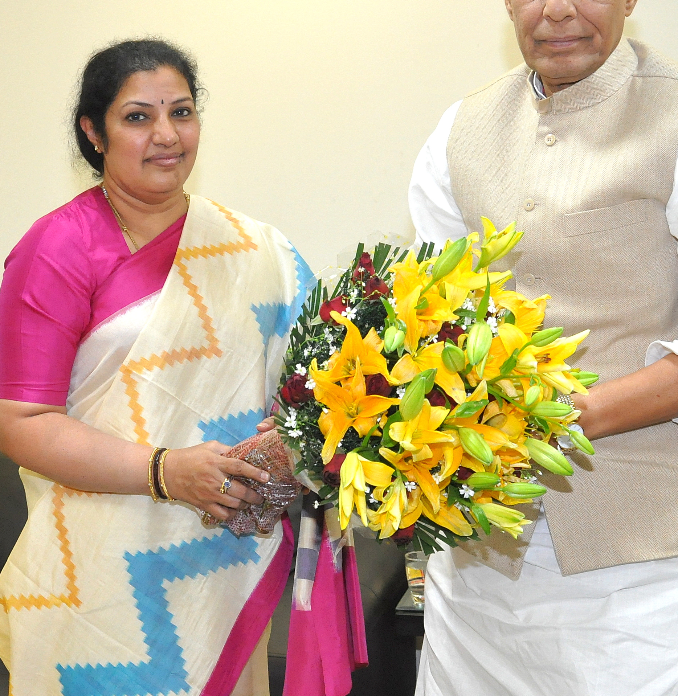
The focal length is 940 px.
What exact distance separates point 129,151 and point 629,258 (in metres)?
0.89

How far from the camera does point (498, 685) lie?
1512mm

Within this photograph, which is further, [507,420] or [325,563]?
[325,563]

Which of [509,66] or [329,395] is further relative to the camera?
[509,66]

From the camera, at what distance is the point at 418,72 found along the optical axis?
106 inches

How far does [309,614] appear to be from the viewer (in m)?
1.66

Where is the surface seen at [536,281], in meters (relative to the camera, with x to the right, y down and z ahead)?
(0.30, -0.10, 1.42)

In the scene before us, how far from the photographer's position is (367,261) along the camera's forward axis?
4.01ft

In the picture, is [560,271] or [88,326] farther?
[88,326]

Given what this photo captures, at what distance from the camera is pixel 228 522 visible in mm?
1638

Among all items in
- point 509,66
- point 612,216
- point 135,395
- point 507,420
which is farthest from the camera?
point 509,66

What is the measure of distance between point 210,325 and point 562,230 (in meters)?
0.67

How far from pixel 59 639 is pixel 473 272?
3.43 ft

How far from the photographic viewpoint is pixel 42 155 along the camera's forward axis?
3041 millimetres

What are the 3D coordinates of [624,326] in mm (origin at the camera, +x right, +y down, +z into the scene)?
(417, -31, 1353)

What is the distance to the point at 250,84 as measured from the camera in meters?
2.81

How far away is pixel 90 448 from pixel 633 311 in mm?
904

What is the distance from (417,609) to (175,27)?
1.83 metres

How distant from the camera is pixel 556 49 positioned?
139cm

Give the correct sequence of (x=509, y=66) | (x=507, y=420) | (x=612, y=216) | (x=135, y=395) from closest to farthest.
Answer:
(x=507, y=420), (x=612, y=216), (x=135, y=395), (x=509, y=66)

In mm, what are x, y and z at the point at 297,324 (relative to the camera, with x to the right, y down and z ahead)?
(-61, -35, 1400)

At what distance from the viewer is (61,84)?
2.98 meters

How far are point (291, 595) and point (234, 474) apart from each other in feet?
3.26
